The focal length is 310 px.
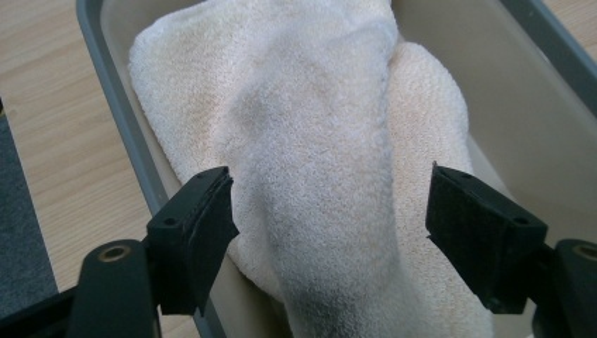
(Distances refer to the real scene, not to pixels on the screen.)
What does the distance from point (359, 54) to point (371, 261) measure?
0.07 m

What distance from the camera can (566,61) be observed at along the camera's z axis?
136mm

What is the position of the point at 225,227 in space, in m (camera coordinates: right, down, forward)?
(-0.022, 0.018, 0.093)

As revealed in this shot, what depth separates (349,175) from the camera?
0.10 metres

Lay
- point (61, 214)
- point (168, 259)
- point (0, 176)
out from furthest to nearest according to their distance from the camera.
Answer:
point (0, 176) → point (61, 214) → point (168, 259)

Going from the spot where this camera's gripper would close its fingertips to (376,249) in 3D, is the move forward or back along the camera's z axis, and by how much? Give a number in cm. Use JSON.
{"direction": "back", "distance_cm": 2.2}

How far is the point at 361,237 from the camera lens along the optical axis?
92 millimetres

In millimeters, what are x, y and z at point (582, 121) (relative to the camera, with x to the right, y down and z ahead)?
(132, -22, 141)

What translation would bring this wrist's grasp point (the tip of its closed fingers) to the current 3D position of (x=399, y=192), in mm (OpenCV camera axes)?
(34, 2, 18)

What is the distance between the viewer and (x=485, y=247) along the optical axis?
0.07 meters

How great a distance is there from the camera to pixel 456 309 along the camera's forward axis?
0.354ft

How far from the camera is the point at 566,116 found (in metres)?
0.15

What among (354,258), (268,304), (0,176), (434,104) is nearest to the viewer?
(354,258)

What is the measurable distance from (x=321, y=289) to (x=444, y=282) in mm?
50

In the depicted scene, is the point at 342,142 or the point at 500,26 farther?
the point at 500,26

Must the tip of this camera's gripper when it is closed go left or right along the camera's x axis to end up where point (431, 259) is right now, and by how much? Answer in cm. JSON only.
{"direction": "right", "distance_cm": 4.2}

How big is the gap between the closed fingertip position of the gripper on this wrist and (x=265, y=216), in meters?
0.03

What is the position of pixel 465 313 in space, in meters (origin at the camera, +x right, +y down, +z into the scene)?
(0.059, 0.051, 0.107)

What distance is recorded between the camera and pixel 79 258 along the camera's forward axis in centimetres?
20.8

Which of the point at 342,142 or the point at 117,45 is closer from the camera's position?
the point at 342,142

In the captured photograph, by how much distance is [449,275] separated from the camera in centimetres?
11.5

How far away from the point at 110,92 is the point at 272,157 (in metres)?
0.08

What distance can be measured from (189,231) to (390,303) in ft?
0.21

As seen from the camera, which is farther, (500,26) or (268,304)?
(268,304)

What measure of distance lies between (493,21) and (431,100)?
6.1cm

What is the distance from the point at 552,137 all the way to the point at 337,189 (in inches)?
5.44

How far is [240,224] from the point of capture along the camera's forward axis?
142 millimetres
